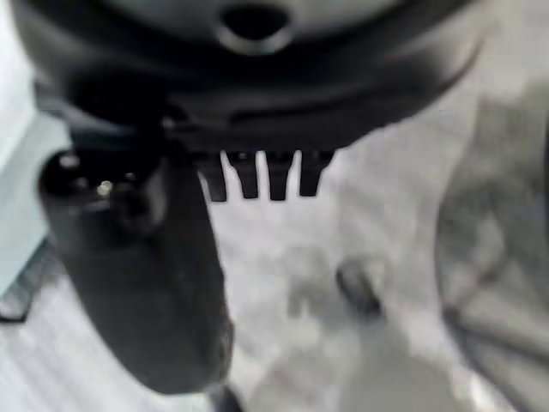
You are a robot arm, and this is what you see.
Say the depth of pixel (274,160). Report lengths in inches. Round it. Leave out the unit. 5
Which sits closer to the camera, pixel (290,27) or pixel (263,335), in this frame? pixel (290,27)
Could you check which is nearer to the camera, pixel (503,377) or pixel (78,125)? pixel (78,125)
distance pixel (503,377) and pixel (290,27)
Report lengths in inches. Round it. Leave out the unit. 24
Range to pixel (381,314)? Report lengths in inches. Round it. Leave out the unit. 20
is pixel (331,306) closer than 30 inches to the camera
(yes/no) yes
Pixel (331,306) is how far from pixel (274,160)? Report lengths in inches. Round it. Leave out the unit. 20
